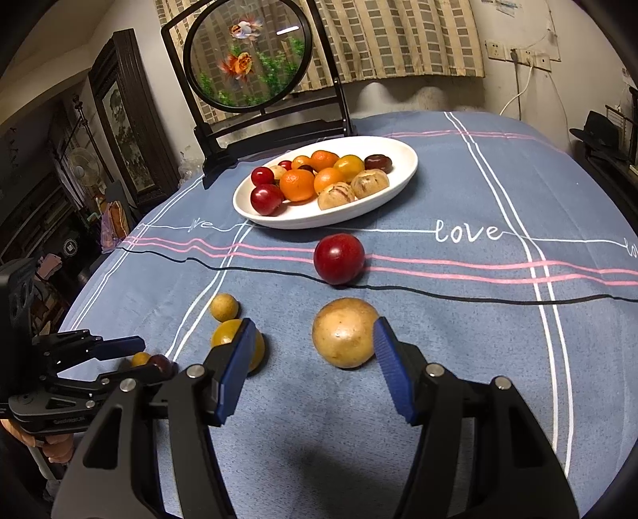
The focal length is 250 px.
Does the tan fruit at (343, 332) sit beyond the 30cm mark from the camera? Nope
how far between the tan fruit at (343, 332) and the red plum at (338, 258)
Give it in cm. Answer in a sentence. Taking depth into account, the tan fruit at (343, 332) and the red plum at (338, 258) are 6.3cm apart.
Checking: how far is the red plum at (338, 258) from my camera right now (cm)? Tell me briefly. The depth of the red plum at (338, 258) is 18.3cm.
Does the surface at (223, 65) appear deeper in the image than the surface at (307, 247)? Yep
